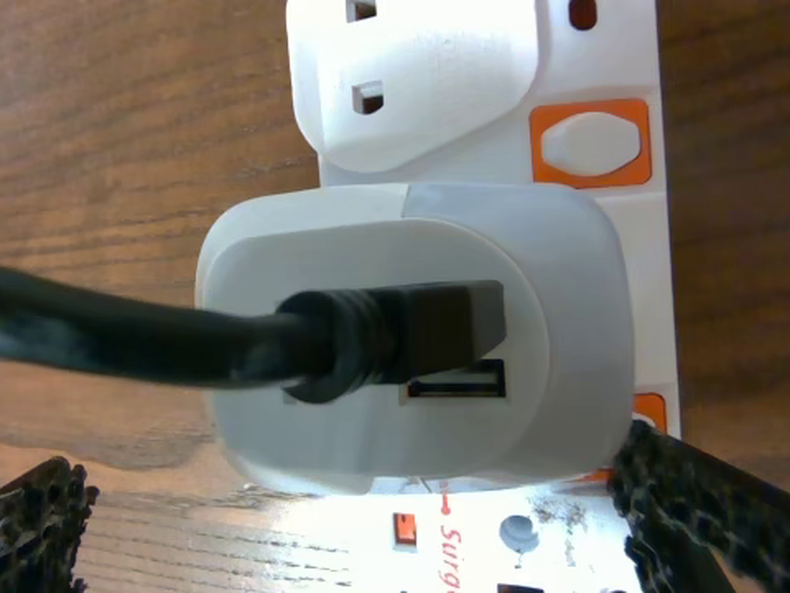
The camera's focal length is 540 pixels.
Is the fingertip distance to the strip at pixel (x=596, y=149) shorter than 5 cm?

no

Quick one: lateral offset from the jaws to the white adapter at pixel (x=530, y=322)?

26 mm to the right

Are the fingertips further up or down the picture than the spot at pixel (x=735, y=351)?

down

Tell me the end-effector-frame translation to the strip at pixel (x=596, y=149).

48 mm to the right / 55 mm up / 26 mm forward

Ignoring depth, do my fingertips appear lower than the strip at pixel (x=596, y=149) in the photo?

yes

